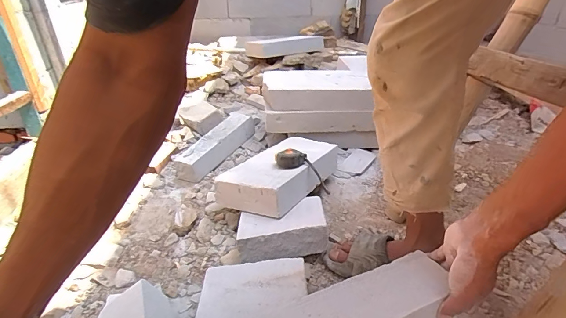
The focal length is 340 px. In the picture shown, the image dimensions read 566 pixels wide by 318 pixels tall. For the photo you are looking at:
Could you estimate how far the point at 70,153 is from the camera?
26.2cm

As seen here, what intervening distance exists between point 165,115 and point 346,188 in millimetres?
816

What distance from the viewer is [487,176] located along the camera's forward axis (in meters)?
1.070

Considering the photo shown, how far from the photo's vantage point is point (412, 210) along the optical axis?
60.9 centimetres

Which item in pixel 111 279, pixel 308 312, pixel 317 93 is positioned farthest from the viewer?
pixel 317 93

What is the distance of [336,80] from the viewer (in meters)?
1.202

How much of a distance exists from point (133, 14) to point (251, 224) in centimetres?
61.0

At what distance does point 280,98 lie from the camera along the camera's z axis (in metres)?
1.103

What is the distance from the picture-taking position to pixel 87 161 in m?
0.267

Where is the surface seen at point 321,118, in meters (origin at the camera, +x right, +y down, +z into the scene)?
(0.129, -0.137, 1.171)

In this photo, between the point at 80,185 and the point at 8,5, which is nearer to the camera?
the point at 80,185

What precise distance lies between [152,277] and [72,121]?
626 millimetres

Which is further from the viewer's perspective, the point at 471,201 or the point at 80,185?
the point at 471,201

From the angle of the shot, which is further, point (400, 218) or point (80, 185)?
point (400, 218)

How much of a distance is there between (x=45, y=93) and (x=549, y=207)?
1582 millimetres

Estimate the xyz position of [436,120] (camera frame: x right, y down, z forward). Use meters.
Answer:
(0.232, -0.058, 0.523)

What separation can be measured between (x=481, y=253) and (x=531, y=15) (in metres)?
0.590

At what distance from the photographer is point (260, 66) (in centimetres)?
192.2

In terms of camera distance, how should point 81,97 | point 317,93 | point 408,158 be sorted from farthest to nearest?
point 317,93 → point 408,158 → point 81,97

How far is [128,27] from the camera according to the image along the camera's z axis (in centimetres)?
23.2

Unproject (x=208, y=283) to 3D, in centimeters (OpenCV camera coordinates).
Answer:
(-14.4, 24.0, 65.6)

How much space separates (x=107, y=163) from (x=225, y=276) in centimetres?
46.2

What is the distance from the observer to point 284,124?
1.166 metres
